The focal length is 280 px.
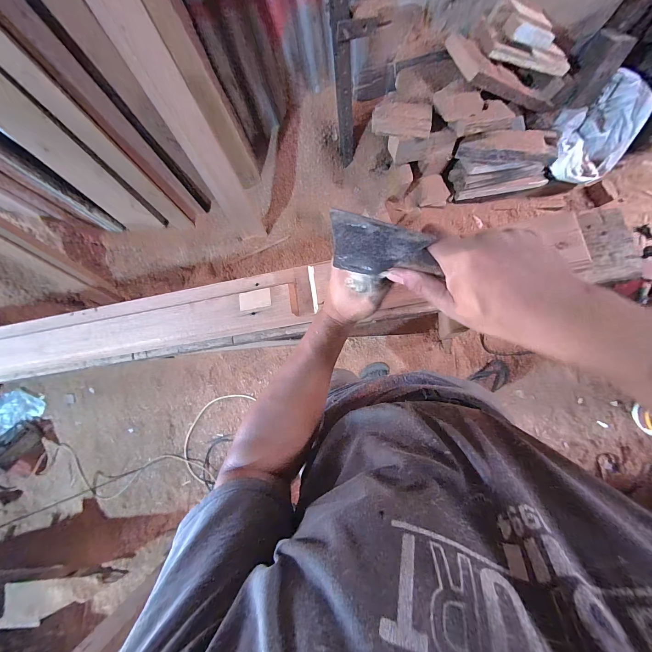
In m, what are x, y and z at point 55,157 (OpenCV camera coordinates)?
(-0.789, -0.491, 0.825)

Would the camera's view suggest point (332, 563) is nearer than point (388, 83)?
Yes

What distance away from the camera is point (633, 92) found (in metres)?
1.01

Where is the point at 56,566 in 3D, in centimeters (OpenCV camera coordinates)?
(-106.1, 94.7, 111.4)

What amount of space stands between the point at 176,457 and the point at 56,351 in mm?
962

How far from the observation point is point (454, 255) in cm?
23.2

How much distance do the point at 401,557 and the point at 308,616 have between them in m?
0.06

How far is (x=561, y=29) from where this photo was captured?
35.74 inches

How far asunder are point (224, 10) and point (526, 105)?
1.06 metres

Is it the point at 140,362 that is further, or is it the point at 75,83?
the point at 140,362

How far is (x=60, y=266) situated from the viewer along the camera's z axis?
3.458 feet

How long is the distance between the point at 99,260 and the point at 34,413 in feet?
2.87

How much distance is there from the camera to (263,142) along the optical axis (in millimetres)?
1088

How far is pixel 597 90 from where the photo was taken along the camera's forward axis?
105.0cm

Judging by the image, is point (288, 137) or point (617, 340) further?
point (288, 137)

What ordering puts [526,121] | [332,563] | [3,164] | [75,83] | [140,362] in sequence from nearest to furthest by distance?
[332,563] → [75,83] → [3,164] → [526,121] → [140,362]

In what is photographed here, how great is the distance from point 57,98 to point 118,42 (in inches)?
10.35

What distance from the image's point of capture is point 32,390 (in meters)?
1.37

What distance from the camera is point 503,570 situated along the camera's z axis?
0.16 m

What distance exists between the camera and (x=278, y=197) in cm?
117.1

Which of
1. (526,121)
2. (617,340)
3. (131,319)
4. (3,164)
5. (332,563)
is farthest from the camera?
(526,121)

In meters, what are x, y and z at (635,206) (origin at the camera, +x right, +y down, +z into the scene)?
(1.389, -0.537, 1.269)

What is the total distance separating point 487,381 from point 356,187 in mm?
999
